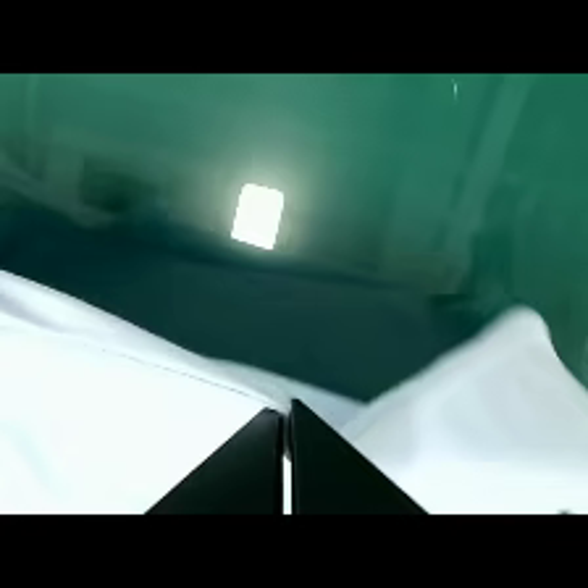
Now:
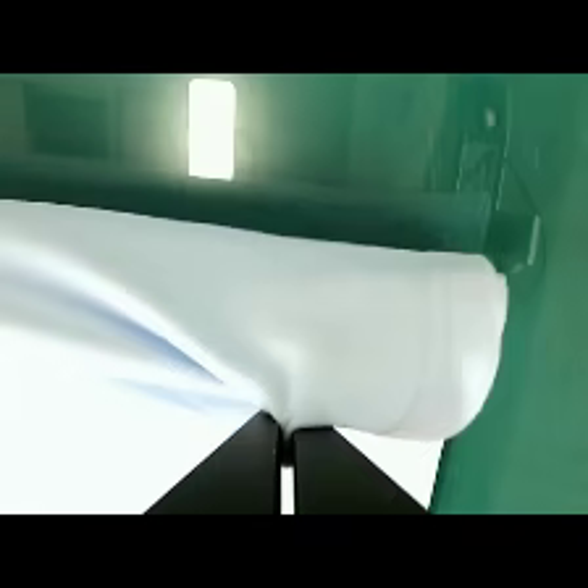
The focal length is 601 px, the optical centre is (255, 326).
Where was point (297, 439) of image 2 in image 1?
on the gripper
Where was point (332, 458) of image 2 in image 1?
on the gripper
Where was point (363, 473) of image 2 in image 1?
on the gripper
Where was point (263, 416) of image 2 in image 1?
on the gripper
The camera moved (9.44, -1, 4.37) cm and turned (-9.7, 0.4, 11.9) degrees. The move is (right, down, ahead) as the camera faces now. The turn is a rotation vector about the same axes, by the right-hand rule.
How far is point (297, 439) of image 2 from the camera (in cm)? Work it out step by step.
Match in image 1: it moves with the camera, so can't triangulate
Depth by eye: about 13.8 cm
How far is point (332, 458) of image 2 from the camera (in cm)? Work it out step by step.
Match in image 1: it moves with the camera, so can't triangulate
Depth by eye: about 12.5 cm
